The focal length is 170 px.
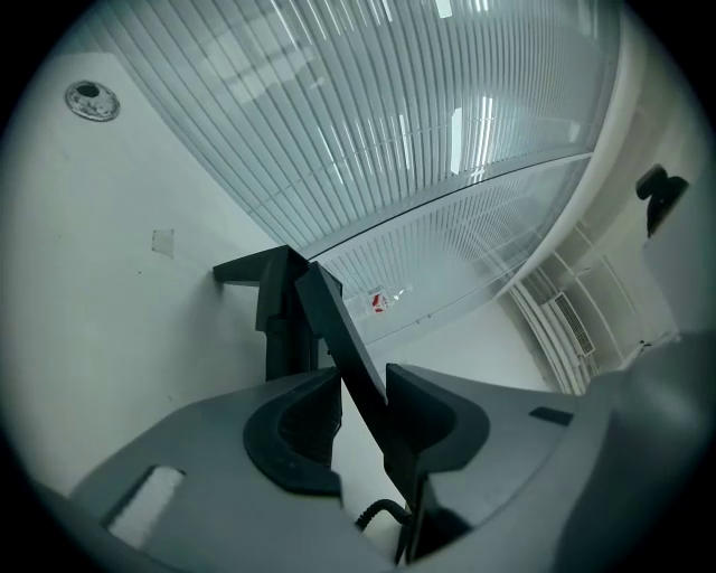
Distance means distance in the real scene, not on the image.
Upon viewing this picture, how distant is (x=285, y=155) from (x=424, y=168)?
29.1 centimetres

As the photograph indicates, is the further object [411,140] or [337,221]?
[337,221]

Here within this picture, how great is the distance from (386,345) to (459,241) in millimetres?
1314

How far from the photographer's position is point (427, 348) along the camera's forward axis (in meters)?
2.11

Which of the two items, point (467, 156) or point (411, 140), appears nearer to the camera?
point (411, 140)

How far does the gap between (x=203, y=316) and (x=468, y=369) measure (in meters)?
2.71

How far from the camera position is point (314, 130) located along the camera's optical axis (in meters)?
0.21

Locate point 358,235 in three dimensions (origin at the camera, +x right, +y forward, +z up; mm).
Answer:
(-1, 377, 115)

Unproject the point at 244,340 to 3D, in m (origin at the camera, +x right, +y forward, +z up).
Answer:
(-0.119, 0.151, -0.057)

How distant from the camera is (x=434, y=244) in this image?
569mm

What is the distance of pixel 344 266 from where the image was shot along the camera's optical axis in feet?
1.69

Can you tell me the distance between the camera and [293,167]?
24.7 cm

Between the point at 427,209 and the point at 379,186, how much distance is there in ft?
0.44

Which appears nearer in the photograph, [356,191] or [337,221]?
[356,191]

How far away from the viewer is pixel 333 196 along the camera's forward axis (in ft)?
1.06

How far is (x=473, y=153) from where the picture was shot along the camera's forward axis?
314 mm

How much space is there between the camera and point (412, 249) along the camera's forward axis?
552 millimetres
